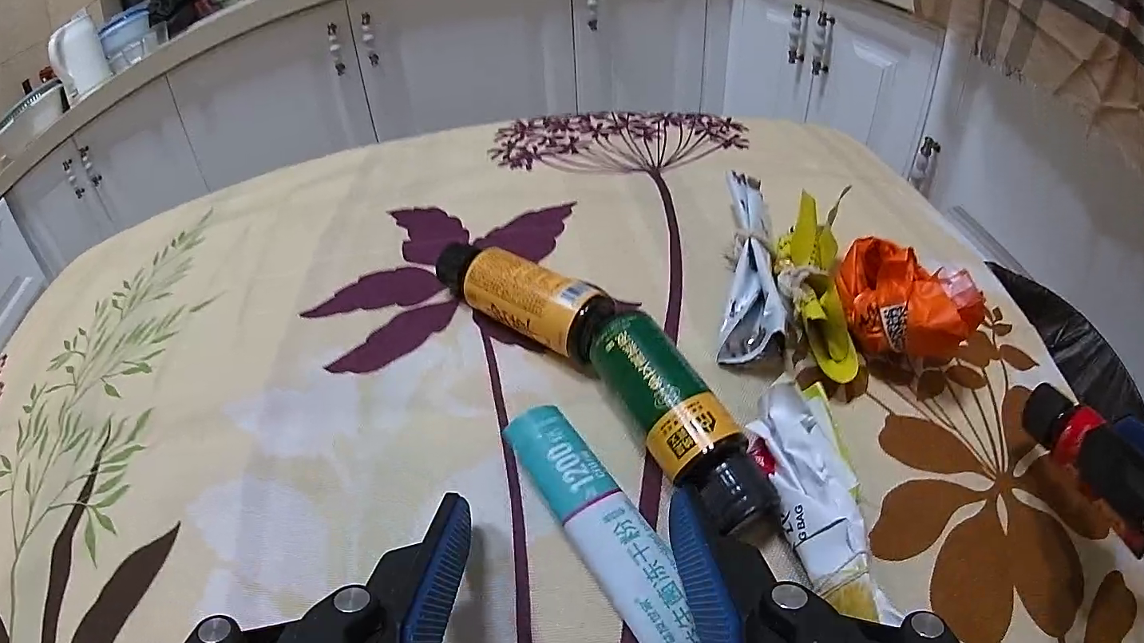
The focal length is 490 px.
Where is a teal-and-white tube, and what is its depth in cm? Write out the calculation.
Position in the image: (622, 550)
Edges: (594, 576), (657, 535)
Span in the image = sqrt((657 - 594)^2 + (576 - 535)^2) = 75 px
True span: about 1.8 cm
Depth = focal length * true span / span in the image = 490 * 1.8 / 75 = 11.8 cm
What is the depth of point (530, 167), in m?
0.26
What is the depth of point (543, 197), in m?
0.23
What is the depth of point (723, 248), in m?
0.20
